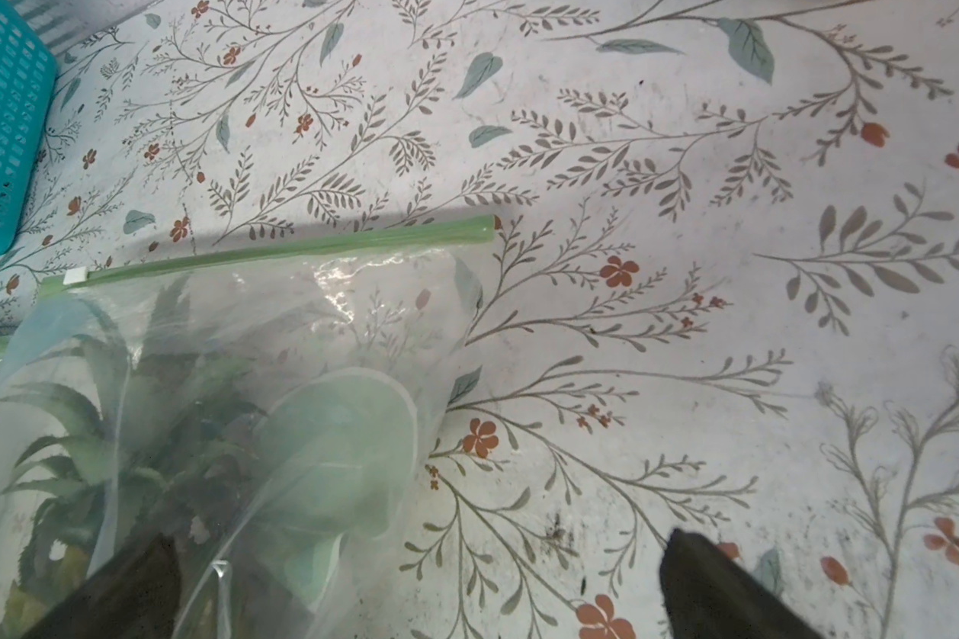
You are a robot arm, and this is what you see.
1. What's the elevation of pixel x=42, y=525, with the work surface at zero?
Relative to the work surface, the height of pixel x=42, y=525 is 8.9cm.
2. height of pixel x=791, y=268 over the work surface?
Pixel x=791, y=268 is 0.0cm above the work surface.
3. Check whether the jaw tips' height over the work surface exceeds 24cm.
no
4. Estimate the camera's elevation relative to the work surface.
The lens's height over the work surface is 22.6cm.
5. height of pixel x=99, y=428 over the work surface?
Relative to the work surface, the height of pixel x=99, y=428 is 7.7cm.
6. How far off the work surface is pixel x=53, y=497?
Measured up from the work surface, pixel x=53, y=497 is at 8.6cm.
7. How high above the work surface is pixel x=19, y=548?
Relative to the work surface, the height of pixel x=19, y=548 is 9.1cm.
